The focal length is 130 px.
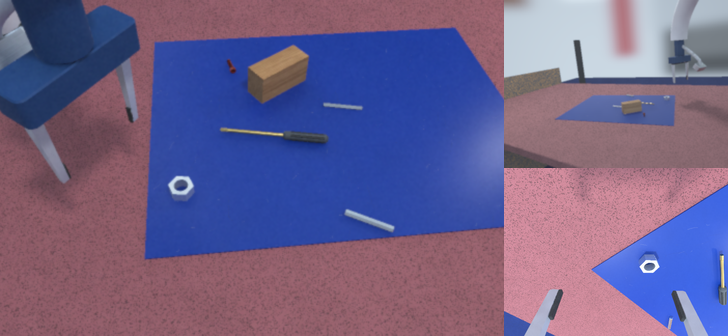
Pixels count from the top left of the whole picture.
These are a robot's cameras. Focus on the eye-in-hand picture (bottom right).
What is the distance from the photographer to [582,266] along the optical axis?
219 mm

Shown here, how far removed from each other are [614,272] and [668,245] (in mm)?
96

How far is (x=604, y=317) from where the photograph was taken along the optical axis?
327 millimetres

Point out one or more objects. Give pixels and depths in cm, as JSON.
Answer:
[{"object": "screwdriver", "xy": [722, 287], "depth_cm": 23.7}, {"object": "nut", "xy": [649, 266], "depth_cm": 20.9}]

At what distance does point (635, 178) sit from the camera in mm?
140

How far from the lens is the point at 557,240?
0.189m

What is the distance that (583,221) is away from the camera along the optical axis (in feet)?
0.560

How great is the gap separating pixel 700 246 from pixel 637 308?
0.187m

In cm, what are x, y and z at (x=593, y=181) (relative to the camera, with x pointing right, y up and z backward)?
(-2.4, 7.5, -14.2)

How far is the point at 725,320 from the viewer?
1.076 feet

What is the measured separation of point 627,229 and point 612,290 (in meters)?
0.134

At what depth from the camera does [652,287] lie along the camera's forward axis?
25.0 cm

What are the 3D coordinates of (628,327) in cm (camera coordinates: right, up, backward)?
(3.4, -19.9, -35.7)

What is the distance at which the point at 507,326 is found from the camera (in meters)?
1.931

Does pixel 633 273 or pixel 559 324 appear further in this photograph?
pixel 559 324

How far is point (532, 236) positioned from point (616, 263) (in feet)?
0.409
